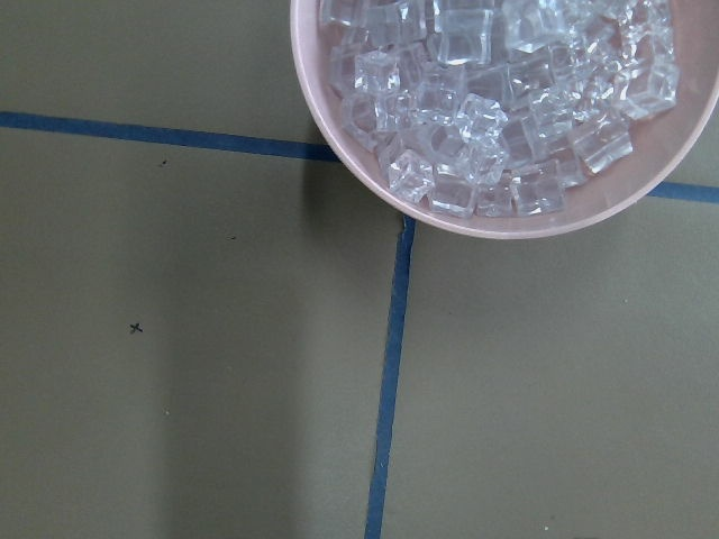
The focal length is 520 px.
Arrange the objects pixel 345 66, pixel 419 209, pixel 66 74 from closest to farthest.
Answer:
pixel 419 209
pixel 345 66
pixel 66 74

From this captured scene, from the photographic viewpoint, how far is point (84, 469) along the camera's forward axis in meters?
0.341

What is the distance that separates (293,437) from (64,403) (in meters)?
0.152

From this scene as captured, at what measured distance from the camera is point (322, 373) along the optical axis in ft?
1.111

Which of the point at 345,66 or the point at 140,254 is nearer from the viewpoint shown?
the point at 345,66

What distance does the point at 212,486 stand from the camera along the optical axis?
34.1 cm

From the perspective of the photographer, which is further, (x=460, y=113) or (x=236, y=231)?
(x=236, y=231)

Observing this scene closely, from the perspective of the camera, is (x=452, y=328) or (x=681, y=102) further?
(x=452, y=328)

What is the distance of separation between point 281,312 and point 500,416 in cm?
15.8

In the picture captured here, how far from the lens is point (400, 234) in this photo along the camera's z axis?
1.100 feet

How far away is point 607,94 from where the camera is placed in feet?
0.886

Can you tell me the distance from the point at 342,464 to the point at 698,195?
0.951 feet

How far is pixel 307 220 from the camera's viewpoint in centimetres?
33.5

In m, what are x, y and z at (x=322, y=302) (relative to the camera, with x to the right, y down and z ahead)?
(-0.025, 0.023, 0.337)

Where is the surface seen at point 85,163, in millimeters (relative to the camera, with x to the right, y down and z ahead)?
(-177, -67, 333)

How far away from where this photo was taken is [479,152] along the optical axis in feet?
0.896

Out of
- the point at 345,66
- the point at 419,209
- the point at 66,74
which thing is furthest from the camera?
the point at 66,74

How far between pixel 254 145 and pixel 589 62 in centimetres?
19.9

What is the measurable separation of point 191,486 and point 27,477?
0.109 metres

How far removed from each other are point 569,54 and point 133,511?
0.381 m

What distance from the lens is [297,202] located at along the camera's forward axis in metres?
0.335

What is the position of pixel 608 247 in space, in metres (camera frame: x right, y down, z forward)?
(0.160, -0.013, 0.336)

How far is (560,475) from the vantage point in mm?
341
